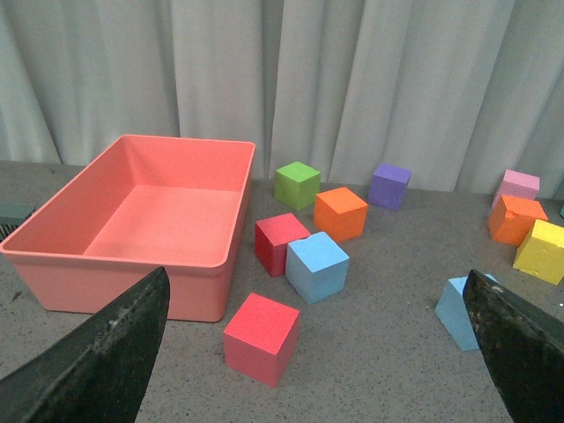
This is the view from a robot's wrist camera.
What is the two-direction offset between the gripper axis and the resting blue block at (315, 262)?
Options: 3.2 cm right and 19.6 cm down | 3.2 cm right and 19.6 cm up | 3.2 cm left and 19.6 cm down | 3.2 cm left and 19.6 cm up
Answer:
3.2 cm right and 19.6 cm down
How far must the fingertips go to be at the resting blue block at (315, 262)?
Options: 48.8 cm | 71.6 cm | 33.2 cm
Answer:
33.2 cm
